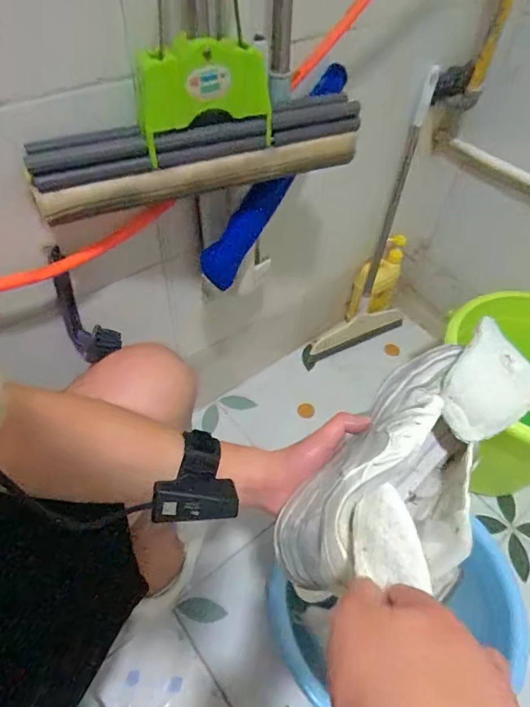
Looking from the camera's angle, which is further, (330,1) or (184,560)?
(330,1)

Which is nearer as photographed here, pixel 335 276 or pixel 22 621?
pixel 22 621

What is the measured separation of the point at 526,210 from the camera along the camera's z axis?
2.830ft

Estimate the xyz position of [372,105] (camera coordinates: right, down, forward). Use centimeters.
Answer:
(18.7, -43.2, 77.9)

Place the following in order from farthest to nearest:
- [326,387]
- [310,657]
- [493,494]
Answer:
[326,387] → [493,494] → [310,657]

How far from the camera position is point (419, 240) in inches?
42.57

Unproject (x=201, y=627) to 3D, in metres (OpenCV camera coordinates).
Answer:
(-0.108, 0.464, 0.759)

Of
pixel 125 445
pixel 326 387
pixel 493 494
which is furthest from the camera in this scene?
pixel 326 387

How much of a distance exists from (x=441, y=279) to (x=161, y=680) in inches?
40.03

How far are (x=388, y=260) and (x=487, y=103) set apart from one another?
1.232 ft

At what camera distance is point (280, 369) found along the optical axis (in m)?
1.074

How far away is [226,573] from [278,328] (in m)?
0.462

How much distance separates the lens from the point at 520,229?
903mm

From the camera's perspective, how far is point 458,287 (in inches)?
43.54

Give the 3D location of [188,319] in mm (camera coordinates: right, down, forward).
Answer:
(-130, -58, 757)

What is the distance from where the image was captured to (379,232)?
102.5 centimetres

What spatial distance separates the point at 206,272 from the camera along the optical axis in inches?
23.52

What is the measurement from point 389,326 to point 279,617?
2.374 feet

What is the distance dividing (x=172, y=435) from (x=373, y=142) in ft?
2.346

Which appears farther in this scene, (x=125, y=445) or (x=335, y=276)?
(x=335, y=276)

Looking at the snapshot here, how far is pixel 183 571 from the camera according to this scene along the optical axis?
718mm

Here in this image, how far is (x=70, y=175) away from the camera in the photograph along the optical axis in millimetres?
424

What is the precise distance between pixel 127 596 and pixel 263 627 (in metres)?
0.369
